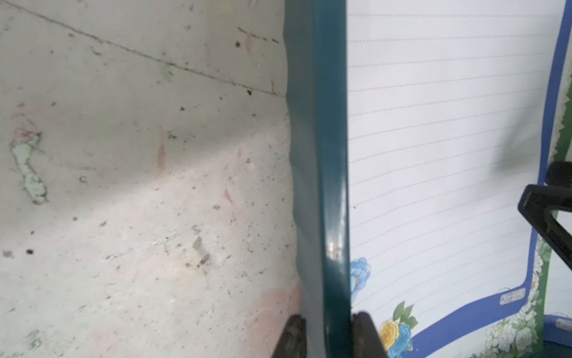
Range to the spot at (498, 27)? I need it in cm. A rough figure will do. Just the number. 15
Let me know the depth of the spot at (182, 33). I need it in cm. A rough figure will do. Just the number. 13
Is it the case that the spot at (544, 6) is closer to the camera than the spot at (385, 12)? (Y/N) N
